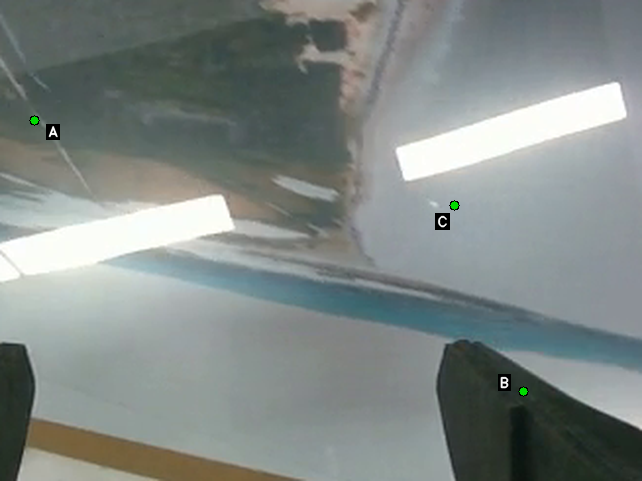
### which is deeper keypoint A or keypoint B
keypoint A

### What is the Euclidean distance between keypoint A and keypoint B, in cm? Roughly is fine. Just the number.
19

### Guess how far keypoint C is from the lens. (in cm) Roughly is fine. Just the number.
23

